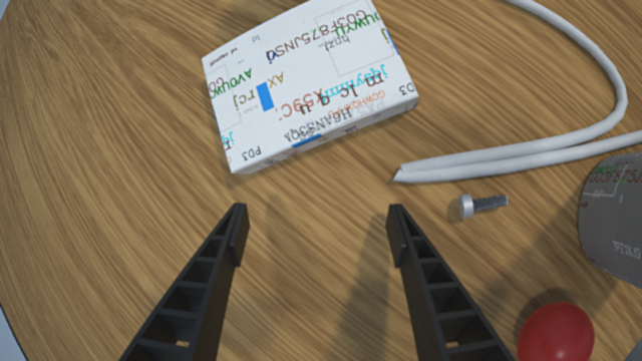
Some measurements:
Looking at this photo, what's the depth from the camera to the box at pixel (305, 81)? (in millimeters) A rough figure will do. 137
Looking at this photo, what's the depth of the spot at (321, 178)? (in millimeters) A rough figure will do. 157
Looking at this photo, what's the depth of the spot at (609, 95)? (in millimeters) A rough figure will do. 113
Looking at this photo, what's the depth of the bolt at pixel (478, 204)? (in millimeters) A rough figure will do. 129
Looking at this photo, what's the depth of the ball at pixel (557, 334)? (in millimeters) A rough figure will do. 92
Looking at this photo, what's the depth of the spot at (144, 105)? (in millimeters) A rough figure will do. 191
